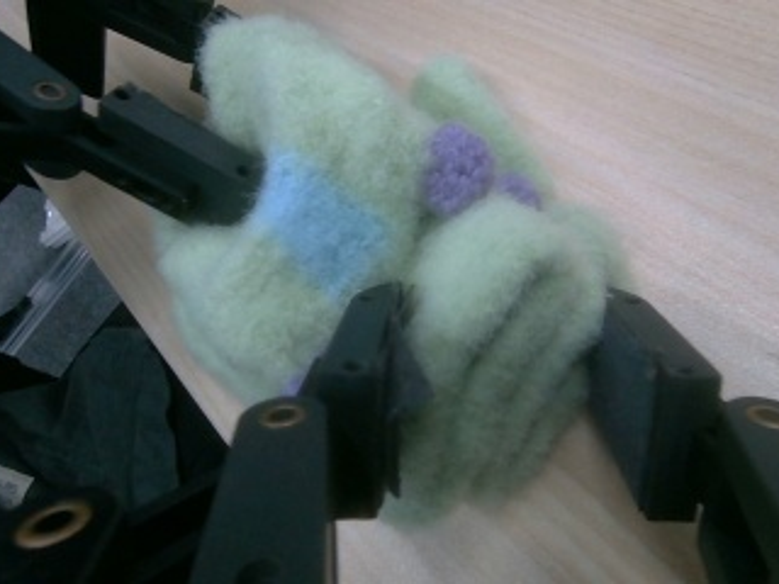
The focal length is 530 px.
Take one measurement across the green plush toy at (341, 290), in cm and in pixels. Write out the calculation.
True size ≈ 9.5 cm
Endpoints: (256, 399), (492, 98)
Size in pixels = sqrt((492 - 256)^2 + (399 - 98)^2) = 382 px
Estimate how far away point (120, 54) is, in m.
0.223
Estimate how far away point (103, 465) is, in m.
0.273
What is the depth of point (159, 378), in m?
0.265
